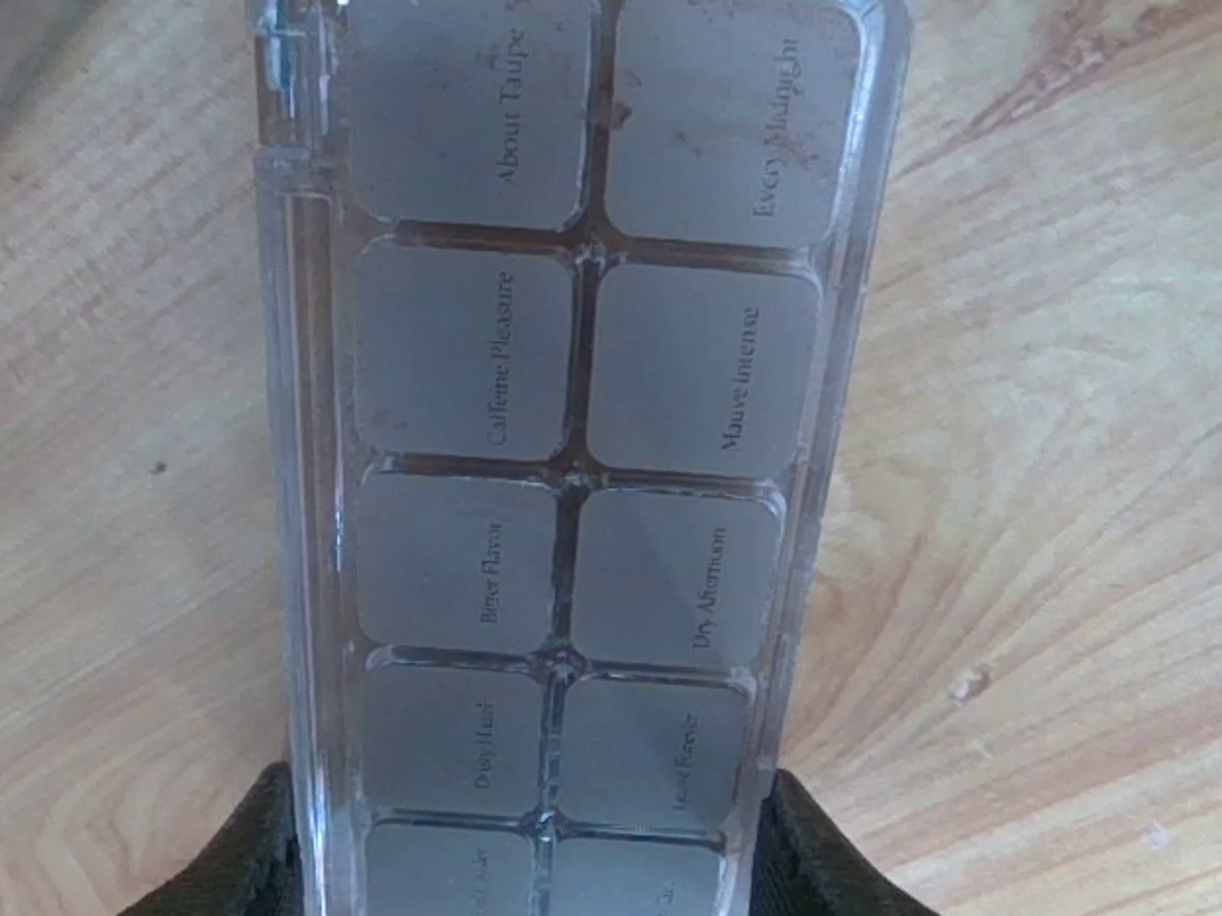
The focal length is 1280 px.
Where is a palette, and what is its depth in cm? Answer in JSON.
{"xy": [573, 161], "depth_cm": 10.4}
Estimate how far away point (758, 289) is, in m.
0.11
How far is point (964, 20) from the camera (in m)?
0.11
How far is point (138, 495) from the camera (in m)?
0.13
